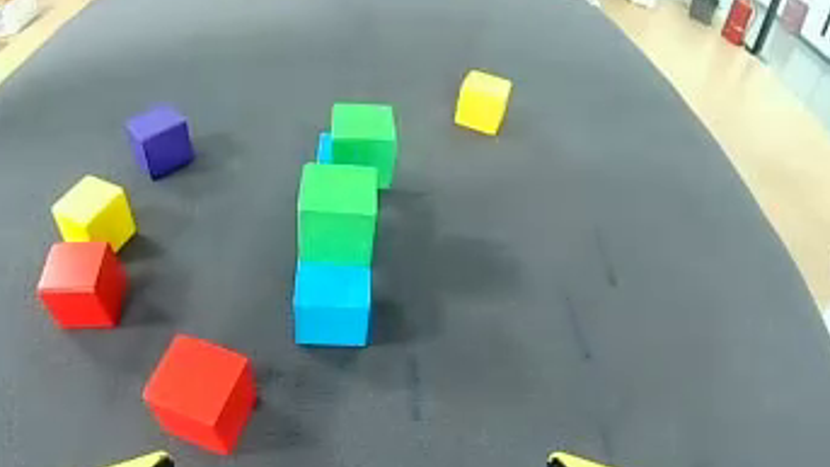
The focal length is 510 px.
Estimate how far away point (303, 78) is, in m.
0.372
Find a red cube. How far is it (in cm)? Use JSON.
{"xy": [81, 286], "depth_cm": 19.1}
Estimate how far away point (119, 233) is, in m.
0.241
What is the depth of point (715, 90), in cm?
237.1
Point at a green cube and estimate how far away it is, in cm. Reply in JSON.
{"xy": [339, 192], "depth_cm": 19.4}
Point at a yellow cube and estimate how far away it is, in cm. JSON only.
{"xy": [90, 214], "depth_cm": 21.8}
